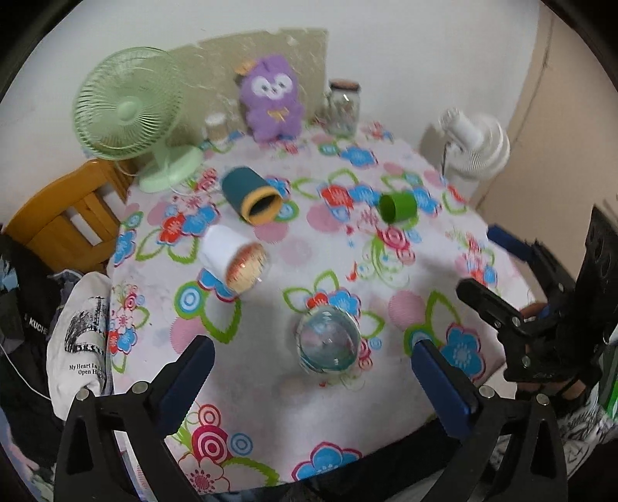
Input: Locate the flowered tablecloth and estimate the distance from the camera (inches).
Output: (x=316, y=247), 13.6 inches
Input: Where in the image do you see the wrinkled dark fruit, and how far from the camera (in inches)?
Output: not in this picture
